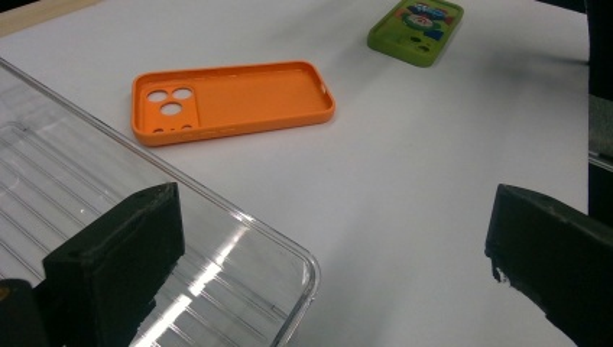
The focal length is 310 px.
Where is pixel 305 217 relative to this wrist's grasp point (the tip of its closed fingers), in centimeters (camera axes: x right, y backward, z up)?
(-1.0, -8.3, -2.1)

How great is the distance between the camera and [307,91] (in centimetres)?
27.5

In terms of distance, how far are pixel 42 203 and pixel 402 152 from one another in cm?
24.0

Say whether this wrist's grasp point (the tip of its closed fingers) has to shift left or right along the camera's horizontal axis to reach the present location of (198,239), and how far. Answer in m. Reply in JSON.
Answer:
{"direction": "left", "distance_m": 0.072}

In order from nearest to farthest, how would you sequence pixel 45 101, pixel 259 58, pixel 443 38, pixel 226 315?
pixel 226 315 < pixel 45 101 < pixel 259 58 < pixel 443 38

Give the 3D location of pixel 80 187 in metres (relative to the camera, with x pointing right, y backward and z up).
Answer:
(-0.141, -0.194, -0.009)

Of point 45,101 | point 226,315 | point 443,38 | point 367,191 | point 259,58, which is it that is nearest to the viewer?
point 226,315

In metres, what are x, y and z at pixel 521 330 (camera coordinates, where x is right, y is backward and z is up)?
(0.115, -0.165, -0.084)

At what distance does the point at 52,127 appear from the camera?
22.4 cm

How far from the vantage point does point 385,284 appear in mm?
173

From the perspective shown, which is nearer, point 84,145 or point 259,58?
point 84,145

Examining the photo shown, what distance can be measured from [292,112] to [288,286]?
14.2cm

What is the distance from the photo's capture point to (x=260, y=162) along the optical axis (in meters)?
0.221

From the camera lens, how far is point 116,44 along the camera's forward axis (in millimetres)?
298

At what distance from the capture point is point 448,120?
0.888 ft

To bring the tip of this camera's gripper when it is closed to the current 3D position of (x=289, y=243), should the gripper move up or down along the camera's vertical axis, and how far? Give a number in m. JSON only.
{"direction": "down", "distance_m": 0.034}

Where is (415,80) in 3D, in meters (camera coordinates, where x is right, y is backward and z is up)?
(0.108, -0.306, 0.091)

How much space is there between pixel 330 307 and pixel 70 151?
0.653ft

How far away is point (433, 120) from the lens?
0.881 feet

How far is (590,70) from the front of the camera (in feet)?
1.136

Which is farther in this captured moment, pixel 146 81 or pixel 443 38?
pixel 443 38

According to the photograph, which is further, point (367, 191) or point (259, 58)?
point (259, 58)

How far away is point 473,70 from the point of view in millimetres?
328

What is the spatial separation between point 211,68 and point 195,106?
0.135 feet

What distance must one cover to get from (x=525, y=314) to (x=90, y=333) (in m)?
0.203

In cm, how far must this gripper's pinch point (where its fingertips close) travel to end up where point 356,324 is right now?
8.6

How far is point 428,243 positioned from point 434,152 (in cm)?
8.3
